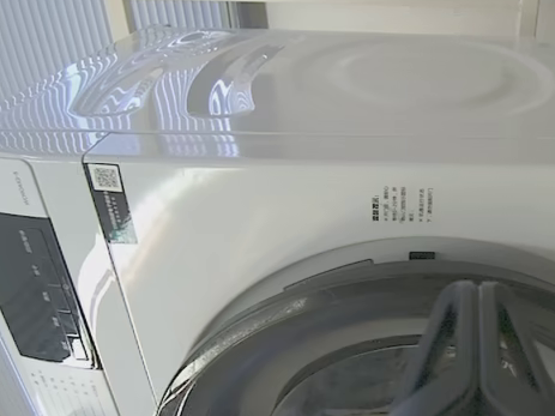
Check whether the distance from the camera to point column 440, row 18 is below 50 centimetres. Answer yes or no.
No
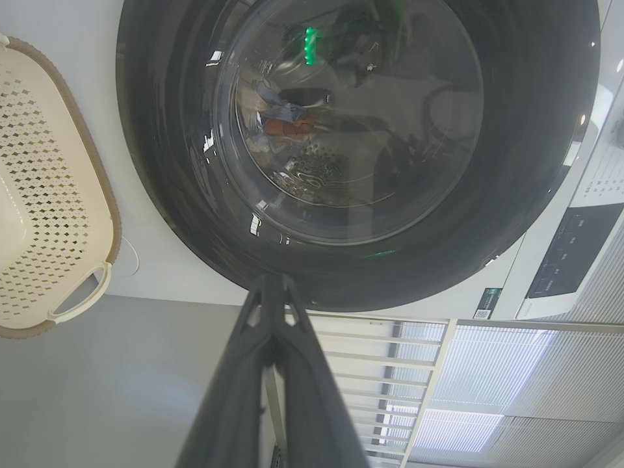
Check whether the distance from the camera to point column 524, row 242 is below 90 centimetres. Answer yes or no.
Yes
